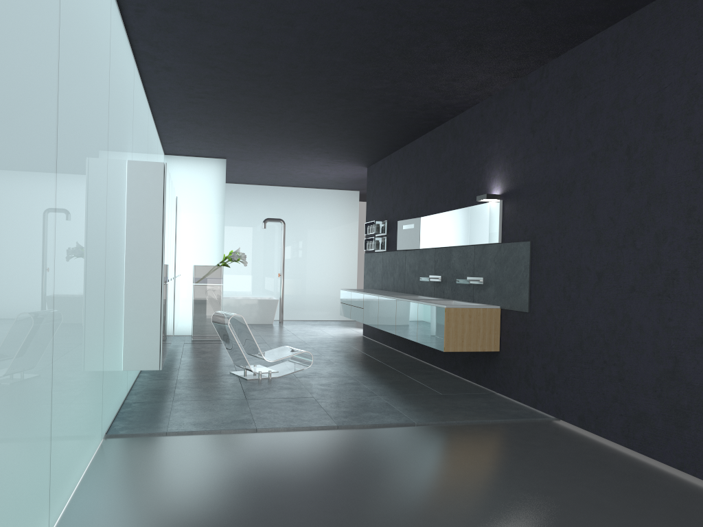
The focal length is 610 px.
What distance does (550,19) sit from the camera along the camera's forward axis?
5484mm

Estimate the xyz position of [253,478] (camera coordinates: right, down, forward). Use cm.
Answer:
(-70, 144, 433)

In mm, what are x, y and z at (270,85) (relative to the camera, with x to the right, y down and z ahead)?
(-1019, -2418, 7690)

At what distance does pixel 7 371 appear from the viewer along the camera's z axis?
2515 millimetres

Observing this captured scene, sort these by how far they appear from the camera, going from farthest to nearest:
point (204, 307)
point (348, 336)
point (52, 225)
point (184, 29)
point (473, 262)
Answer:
1. point (348, 336)
2. point (204, 307)
3. point (473, 262)
4. point (184, 29)
5. point (52, 225)

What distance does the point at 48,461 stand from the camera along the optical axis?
3.26 meters

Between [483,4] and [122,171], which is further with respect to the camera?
[122,171]

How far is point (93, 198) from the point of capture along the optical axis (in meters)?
4.42

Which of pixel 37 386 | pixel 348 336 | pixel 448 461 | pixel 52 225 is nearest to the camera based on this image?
pixel 37 386

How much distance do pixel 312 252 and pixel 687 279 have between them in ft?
43.4

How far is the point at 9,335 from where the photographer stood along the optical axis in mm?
2541

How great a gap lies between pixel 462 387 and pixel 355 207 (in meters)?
10.4

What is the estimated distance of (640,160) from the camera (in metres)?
5.18

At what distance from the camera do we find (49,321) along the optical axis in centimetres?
322

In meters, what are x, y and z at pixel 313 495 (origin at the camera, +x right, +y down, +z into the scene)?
(-0.25, 1.45, 4.04)

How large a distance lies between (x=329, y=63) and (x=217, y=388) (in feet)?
13.2

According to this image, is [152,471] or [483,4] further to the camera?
[483,4]

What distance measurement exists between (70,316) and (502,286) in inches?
203

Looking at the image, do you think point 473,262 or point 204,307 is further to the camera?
point 204,307

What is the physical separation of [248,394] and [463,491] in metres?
3.52

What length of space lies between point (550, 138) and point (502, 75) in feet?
3.58

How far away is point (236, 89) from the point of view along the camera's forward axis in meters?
7.91

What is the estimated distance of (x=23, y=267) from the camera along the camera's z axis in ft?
8.91
